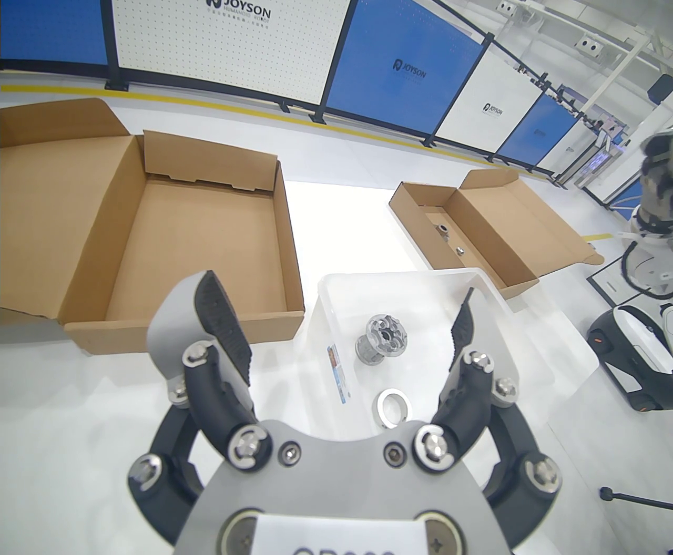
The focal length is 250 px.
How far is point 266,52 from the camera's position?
1.584 m

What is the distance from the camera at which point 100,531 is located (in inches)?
7.25

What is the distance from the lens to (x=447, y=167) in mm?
2467

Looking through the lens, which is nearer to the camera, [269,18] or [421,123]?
[269,18]

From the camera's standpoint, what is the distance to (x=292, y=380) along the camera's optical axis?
30.6 centimetres

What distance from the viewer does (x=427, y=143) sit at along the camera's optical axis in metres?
2.604

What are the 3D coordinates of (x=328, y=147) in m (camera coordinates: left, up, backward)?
(0.028, 0.995, -1.887)

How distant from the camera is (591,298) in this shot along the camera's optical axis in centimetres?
194.5

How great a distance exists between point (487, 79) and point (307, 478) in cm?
322.0

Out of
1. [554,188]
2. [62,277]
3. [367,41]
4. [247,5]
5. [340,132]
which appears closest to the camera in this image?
[62,277]

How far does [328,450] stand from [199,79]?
7.383ft

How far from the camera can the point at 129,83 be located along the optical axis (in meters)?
1.510

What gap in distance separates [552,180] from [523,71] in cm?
225.5

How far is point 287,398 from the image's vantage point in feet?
0.958

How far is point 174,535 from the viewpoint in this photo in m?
0.060

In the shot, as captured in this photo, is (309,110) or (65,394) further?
(309,110)

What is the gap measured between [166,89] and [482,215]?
84.77 inches

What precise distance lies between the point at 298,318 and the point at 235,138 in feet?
5.584

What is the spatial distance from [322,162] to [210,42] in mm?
987

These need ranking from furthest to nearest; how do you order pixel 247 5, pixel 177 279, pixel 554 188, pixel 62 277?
pixel 554 188 > pixel 247 5 > pixel 177 279 > pixel 62 277

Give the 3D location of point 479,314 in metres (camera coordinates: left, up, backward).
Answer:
(-0.058, -0.014, -0.098)

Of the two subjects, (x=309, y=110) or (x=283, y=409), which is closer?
(x=283, y=409)

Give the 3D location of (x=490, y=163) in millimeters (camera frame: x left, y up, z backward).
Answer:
(-1999, 1469, -3093)
